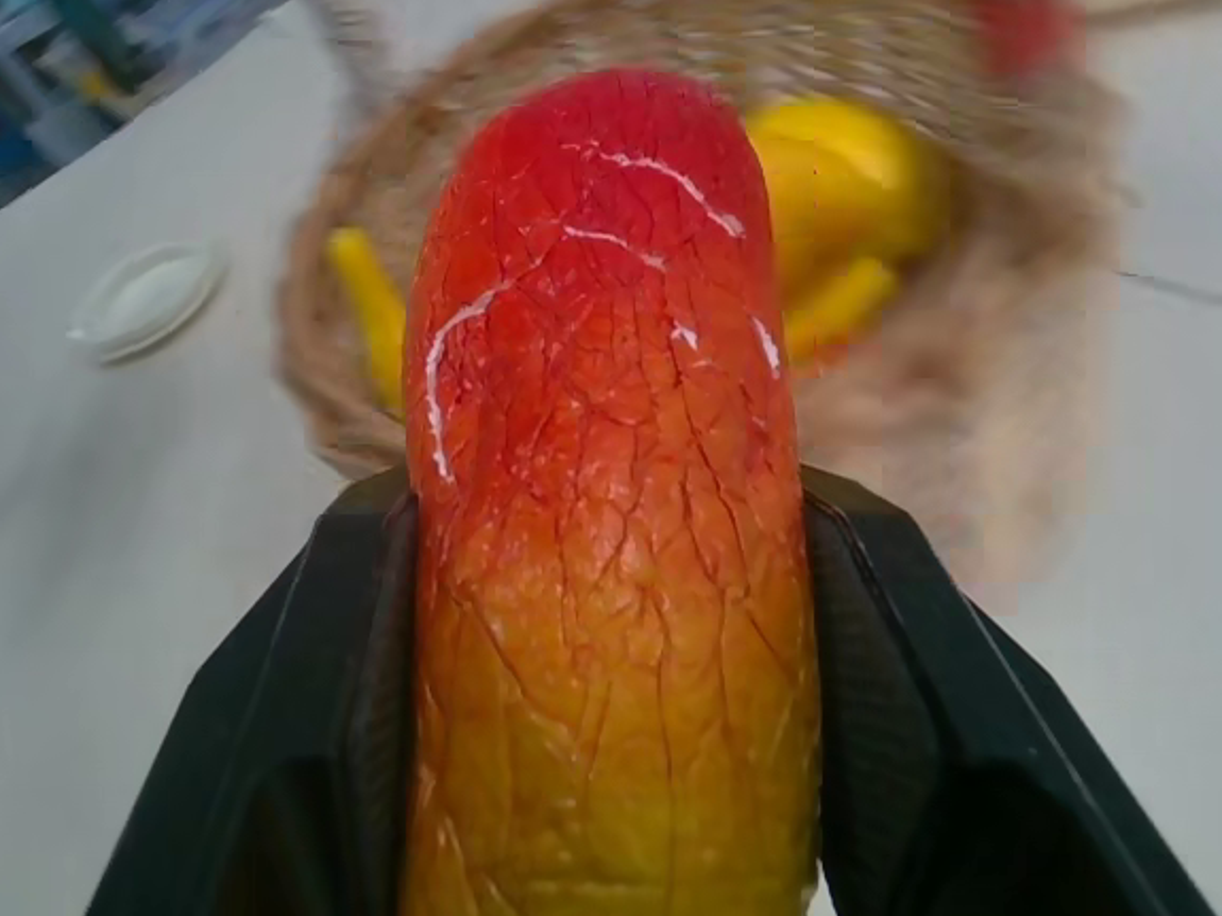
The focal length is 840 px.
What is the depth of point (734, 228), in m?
0.09
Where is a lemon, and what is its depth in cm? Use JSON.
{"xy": [904, 168], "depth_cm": 24.1}
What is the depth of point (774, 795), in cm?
6.5
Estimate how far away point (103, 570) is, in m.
0.35
